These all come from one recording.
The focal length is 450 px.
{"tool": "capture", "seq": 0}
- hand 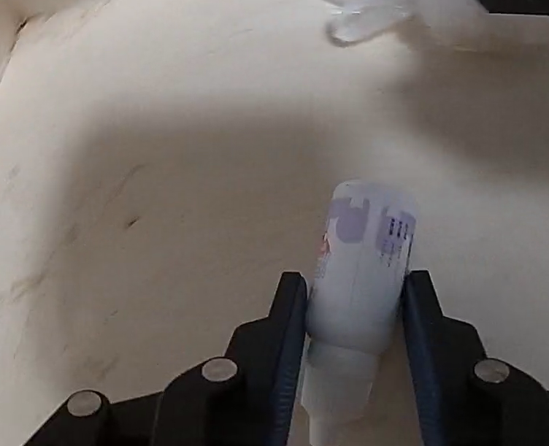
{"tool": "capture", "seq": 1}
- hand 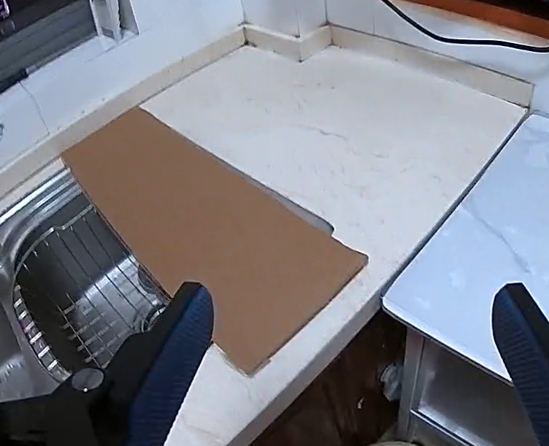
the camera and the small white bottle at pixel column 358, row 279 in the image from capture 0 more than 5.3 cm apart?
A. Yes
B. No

A

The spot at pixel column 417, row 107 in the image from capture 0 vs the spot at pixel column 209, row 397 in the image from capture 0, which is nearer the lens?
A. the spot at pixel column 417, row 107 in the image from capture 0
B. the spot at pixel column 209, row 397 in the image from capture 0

B

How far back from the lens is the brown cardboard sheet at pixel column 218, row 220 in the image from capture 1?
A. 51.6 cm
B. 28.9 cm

A

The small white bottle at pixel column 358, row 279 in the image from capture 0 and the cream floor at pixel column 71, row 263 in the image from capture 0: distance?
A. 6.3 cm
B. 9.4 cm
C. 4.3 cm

B

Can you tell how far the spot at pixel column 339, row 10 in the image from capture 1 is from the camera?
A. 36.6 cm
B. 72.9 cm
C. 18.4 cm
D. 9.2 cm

B

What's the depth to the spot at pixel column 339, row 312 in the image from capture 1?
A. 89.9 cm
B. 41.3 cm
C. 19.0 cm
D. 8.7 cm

B

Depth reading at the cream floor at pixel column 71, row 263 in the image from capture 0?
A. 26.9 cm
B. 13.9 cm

B

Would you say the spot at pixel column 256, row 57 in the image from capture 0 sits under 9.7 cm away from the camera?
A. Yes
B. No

B

